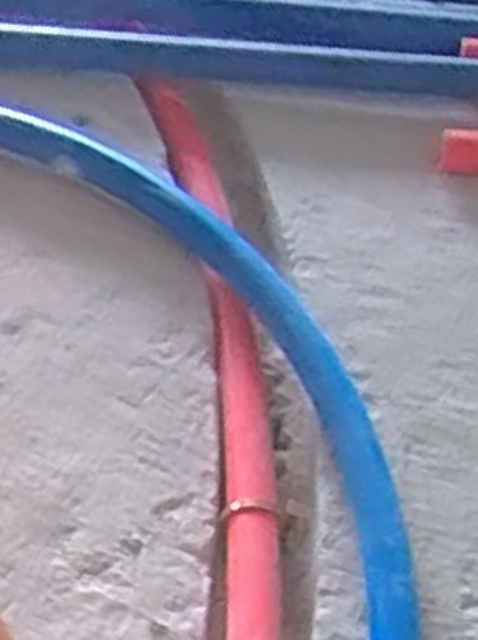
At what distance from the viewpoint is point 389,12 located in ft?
2.145

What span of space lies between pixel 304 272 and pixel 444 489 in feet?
0.436

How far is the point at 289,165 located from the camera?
0.581 metres

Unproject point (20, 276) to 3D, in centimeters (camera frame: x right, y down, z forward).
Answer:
(-10.2, -2.0, 53.3)

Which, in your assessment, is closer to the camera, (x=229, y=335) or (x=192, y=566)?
(x=192, y=566)

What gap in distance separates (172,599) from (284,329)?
133mm

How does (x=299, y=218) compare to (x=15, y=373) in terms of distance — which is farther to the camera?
(x=299, y=218)

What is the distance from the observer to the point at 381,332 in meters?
0.506

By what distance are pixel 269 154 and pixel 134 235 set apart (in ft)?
0.287

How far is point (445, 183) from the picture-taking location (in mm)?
568

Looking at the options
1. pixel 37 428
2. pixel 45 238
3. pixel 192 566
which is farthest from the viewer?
pixel 45 238

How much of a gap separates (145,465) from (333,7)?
322mm

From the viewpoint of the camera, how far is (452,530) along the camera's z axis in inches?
17.25

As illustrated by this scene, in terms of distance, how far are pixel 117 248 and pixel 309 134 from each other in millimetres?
125

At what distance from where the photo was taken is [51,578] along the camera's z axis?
428 millimetres

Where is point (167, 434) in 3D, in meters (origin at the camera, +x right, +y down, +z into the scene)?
(-0.030, 0.048, 0.471)

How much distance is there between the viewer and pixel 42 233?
553 mm

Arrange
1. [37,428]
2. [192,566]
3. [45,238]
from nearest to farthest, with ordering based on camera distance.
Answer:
[192,566]
[37,428]
[45,238]

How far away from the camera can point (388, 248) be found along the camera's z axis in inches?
21.33

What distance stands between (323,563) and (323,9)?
13.90 inches

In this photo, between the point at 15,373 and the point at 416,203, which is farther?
the point at 416,203

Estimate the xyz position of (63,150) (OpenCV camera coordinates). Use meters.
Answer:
(-0.088, -0.084, 0.575)

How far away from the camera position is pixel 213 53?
0.605 meters
